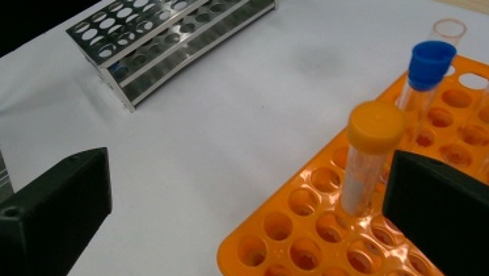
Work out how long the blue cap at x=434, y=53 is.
close to 22 millimetres
